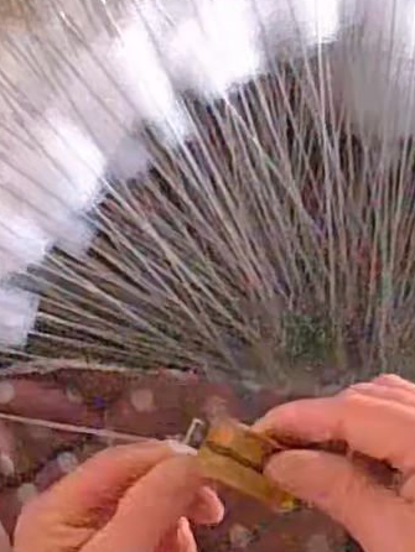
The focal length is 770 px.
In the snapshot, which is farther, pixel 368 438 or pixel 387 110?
pixel 387 110

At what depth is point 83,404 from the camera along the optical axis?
41.2 cm

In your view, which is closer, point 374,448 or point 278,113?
point 374,448

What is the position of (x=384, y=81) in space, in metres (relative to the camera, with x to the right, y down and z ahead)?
(0.094, -0.104, 0.439)

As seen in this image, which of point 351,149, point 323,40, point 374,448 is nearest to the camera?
point 374,448

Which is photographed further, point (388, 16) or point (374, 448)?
point (388, 16)

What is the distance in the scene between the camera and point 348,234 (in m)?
0.466

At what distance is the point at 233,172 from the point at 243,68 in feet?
0.195

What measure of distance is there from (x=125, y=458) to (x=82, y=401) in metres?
0.107

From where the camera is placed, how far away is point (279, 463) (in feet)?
0.955

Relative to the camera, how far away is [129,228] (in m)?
0.412

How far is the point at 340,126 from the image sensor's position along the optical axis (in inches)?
17.45

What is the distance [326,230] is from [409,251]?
0.054 meters

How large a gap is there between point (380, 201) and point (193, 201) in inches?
4.43

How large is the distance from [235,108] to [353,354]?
6.64 inches

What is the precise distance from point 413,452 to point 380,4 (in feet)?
0.818

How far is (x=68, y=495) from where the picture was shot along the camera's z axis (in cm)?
30.5

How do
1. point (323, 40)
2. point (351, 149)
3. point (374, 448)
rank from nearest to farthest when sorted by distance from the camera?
point (374, 448) → point (323, 40) → point (351, 149)

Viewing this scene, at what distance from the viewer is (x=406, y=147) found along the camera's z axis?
0.455 m

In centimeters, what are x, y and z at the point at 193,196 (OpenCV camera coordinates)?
(-0.8, -4.3, 42.7)

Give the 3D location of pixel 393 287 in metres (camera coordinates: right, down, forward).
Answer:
(0.110, 0.008, 0.481)

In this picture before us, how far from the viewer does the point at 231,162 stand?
1.408 feet

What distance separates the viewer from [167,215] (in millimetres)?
421
